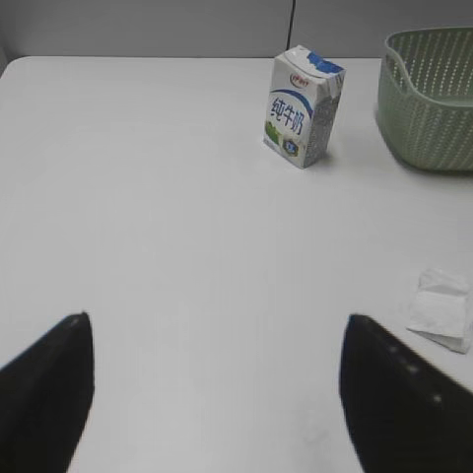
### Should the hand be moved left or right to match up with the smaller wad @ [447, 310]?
right

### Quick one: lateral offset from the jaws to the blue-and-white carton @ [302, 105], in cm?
8.8 cm to the right

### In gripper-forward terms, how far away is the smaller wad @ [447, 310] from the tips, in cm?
~23.5 cm

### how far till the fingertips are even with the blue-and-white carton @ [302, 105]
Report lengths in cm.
~38.6 cm

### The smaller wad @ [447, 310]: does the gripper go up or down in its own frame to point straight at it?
down

